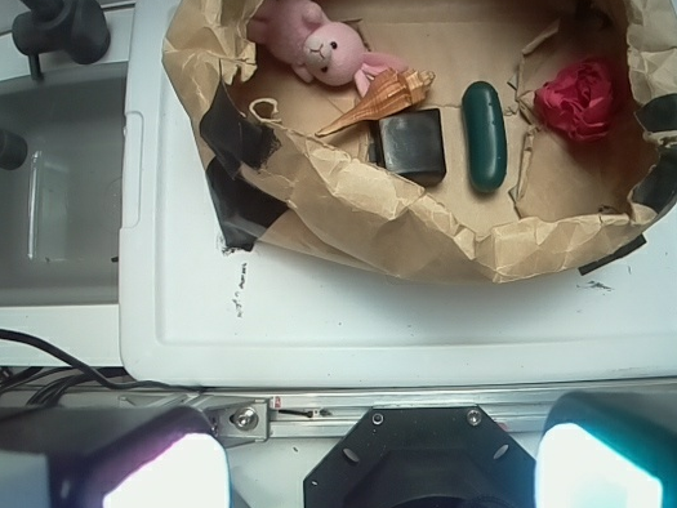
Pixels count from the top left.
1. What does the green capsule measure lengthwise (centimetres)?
Probably 7.6cm.
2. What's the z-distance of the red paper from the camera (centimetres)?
Close to 26.2cm.
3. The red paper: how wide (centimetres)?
Maybe 4.8cm.
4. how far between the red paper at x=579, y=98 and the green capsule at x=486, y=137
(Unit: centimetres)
Approximately 6.2cm.
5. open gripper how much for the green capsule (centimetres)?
Best guess: 2.5cm.
